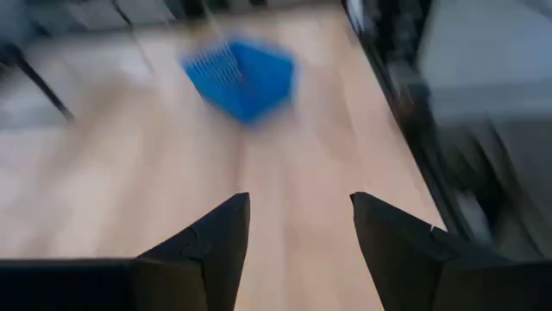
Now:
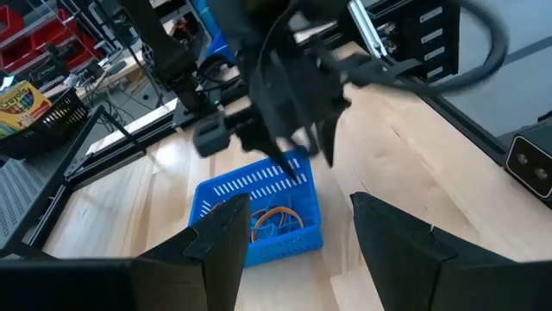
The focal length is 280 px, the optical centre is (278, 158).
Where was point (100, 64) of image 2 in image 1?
out of view
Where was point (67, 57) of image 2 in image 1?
out of view
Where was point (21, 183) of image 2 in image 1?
out of view
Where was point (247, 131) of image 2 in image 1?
out of view
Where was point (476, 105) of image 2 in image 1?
hidden
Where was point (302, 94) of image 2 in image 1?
out of view
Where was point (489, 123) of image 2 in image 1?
hidden
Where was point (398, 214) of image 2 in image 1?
on the gripper
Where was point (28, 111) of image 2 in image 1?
out of view
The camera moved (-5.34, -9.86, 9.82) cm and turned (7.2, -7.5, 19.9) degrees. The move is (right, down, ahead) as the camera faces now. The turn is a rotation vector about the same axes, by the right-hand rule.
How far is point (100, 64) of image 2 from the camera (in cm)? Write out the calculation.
Match in image 1: out of view, so can't triangulate
Estimated depth ≈ 202.1 cm
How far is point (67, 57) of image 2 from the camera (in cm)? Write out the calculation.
Match in image 1: out of view, so can't triangulate
Estimated depth ≈ 280.4 cm
